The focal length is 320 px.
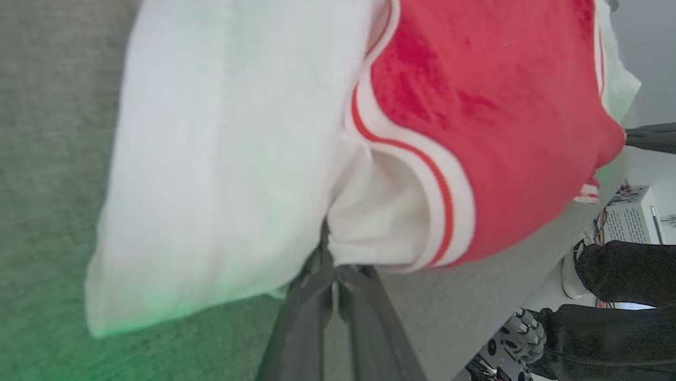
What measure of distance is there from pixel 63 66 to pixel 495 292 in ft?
0.750

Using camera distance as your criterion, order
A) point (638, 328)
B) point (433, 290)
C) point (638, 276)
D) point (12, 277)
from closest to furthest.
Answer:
1. point (12, 277)
2. point (433, 290)
3. point (638, 328)
4. point (638, 276)

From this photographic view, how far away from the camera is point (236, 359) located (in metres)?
0.108

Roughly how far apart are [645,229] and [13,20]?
1.766 meters

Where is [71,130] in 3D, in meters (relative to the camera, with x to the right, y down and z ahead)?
(-0.070, -0.016, 0.082)

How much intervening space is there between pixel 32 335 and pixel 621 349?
827 millimetres

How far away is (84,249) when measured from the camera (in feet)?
0.269

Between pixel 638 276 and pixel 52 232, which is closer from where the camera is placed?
pixel 52 232

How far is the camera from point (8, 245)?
73mm

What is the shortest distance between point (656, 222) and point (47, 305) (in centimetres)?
193.0

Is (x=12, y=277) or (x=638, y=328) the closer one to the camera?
(x=12, y=277)

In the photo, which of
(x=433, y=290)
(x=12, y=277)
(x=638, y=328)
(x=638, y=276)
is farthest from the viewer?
(x=638, y=276)

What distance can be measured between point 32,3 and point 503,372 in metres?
0.585

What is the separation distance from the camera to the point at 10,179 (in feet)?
0.243

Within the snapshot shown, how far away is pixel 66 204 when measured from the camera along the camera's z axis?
0.080m

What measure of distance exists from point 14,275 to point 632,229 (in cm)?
174.5

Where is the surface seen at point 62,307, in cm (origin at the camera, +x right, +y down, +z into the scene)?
(-7.1, 3.0, 8.0)

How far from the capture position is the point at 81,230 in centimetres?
8.1

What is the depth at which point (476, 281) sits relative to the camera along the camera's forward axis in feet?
0.618

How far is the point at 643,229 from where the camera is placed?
4.114 feet

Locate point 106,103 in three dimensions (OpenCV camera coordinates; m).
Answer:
(-0.064, -0.024, 0.086)

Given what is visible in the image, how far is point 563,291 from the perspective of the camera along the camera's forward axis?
108.4cm
